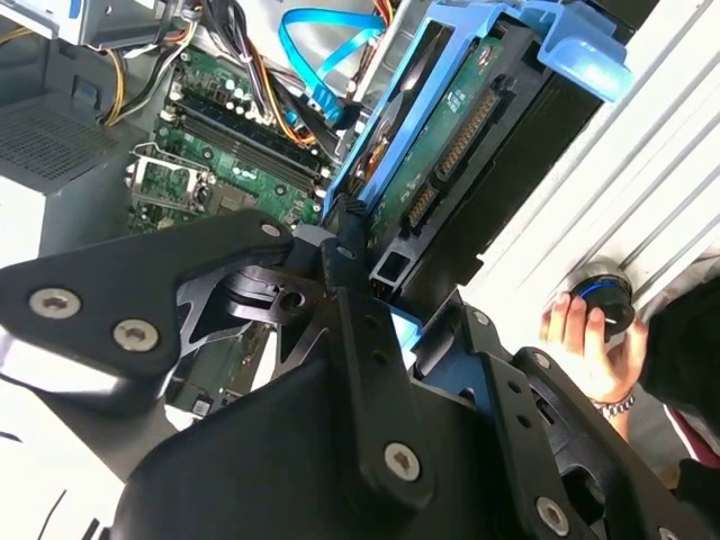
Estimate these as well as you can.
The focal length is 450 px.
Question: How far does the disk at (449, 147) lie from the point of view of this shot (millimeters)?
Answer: Roughly 112 mm from the viewpoint.

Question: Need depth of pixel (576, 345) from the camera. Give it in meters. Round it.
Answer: Roughly 0.45 m from the viewpoint.

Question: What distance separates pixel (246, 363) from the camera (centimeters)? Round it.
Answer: Depth: 46 cm.

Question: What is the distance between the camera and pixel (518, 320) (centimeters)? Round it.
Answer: The camera is 52 cm from pixel (518, 320).

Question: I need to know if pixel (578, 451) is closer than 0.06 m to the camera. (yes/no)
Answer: no

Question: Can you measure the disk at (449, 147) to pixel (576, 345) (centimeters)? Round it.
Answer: Around 41 cm.

